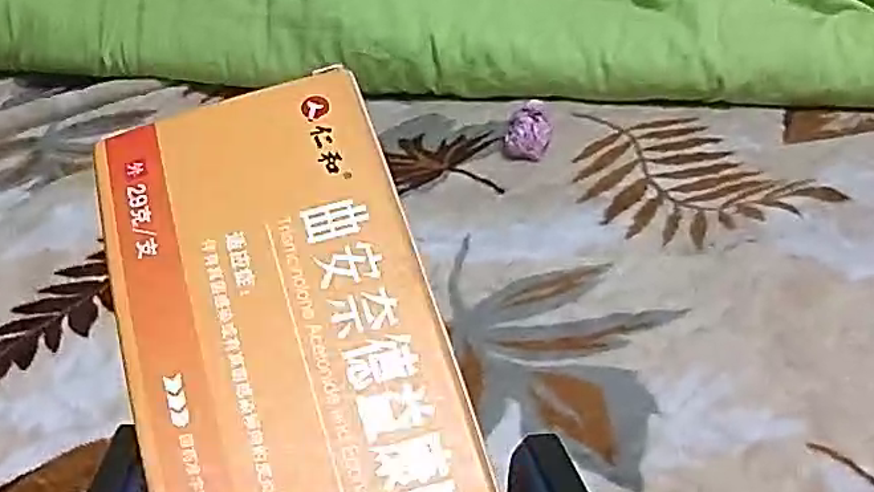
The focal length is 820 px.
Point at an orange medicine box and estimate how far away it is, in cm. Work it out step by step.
Position in the image: (321, 490)
Edges: (148, 483), (463, 391)
Size in pixels = sqrt((463 - 148)^2 + (483 - 391)^2) = 328 px
Actual size ≈ 4.5 cm
Depth = focal length * actual size / size in pixels = 820 * 4.5 / 328 = 11.2 cm
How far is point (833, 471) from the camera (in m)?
0.242
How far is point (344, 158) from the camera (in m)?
0.127
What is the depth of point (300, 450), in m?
0.106
